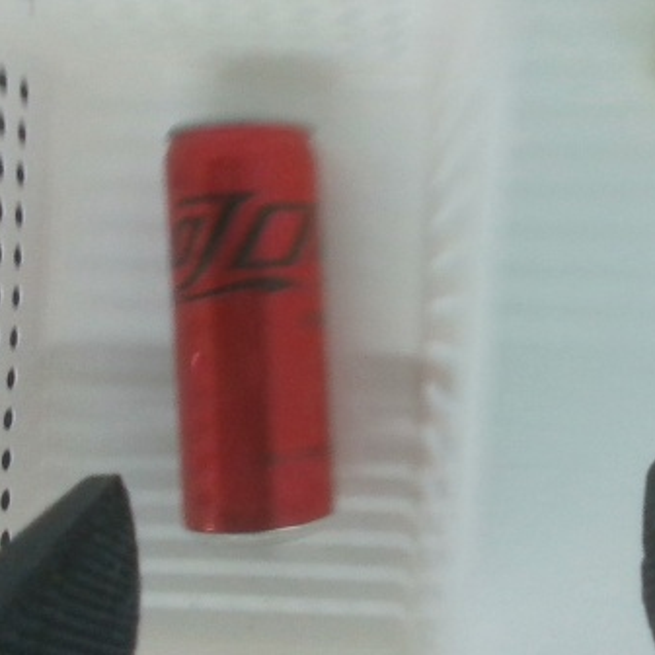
The overall length of the red can works out to 13 centimeters.
The breadth of the red can is about 5 centimeters.
The distance from the camera to the red can is 27 centimeters.
